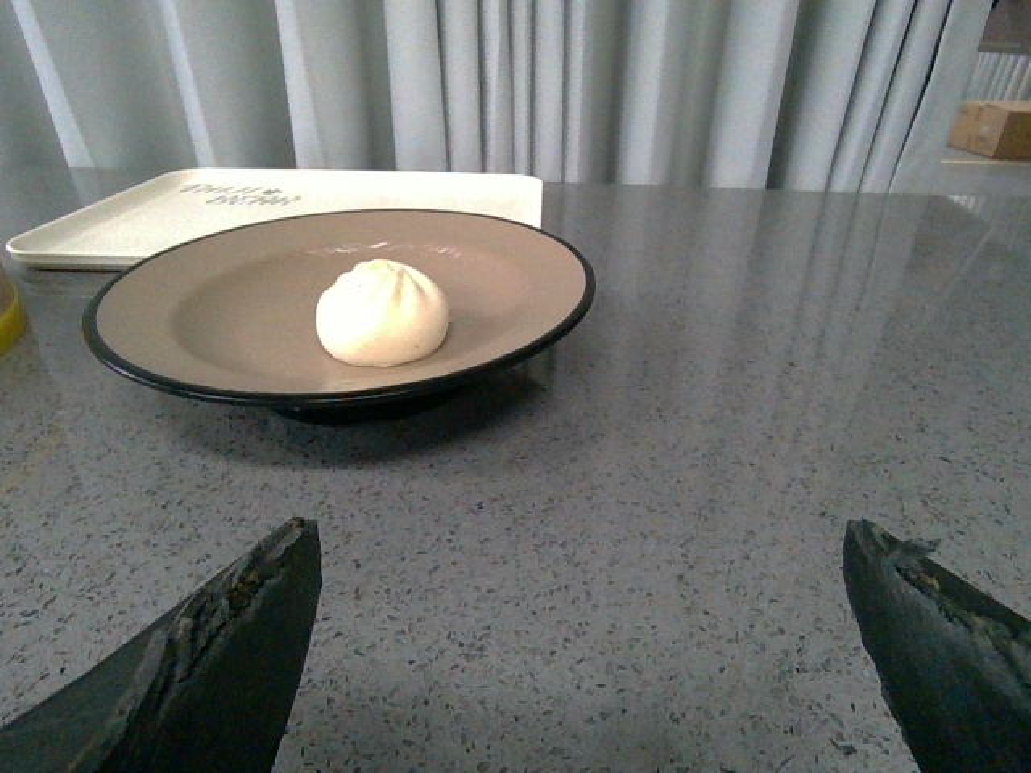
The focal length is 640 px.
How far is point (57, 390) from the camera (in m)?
0.303
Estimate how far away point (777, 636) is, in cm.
18.3
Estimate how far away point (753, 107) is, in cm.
63.4
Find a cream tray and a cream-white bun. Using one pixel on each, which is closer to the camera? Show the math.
Cream tray: at (147, 211), depth ≈ 56.7 cm
Cream-white bun: at (382, 314), depth ≈ 27.1 cm
Depths: 27.1 < 56.7
Closer: cream-white bun
